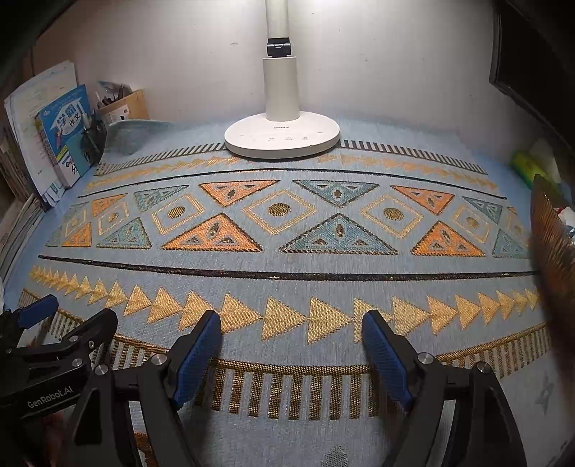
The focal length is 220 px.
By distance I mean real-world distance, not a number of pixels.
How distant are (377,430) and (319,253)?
0.386ft

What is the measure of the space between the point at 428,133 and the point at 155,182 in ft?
1.433

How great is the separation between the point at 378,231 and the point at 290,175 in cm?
10.2

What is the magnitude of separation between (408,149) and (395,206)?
14.8 cm

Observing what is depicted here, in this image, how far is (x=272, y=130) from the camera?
0.251 m

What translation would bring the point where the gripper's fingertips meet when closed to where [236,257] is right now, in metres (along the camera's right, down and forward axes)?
(-0.038, -0.034, 0.021)

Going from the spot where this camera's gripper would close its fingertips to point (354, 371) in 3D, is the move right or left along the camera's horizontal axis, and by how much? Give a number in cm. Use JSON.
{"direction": "right", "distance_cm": 3.3}

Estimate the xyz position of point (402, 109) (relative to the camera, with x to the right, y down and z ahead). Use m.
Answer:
(0.194, -0.250, 0.287)

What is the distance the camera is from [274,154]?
22.0 cm

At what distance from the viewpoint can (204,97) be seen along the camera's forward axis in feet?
0.971

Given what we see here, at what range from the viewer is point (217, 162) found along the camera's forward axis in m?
0.237

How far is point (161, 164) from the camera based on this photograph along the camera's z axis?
0.253 meters

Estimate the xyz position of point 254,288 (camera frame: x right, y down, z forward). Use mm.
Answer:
(-22, 21, 135)

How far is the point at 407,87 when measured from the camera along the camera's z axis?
0.825 ft

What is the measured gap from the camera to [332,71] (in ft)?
0.841

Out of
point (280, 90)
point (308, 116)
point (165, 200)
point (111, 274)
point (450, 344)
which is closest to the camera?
point (450, 344)

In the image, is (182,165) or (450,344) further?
(182,165)

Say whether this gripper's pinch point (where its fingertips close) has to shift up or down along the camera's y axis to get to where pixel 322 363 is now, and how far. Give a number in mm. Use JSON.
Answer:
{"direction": "down", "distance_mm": 21}

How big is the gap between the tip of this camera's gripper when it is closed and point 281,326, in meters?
0.012

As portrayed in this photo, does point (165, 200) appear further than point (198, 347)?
Yes

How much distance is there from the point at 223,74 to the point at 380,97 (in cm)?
26.5

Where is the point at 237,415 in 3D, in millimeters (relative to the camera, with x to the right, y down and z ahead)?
(-27, 82, 89)

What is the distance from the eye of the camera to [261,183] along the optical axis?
0.202m

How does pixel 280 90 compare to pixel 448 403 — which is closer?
pixel 448 403

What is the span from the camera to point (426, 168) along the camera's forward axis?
0.224 meters

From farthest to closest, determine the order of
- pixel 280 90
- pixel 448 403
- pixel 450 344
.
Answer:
pixel 280 90 > pixel 450 344 > pixel 448 403

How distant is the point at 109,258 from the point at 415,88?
0.484 metres
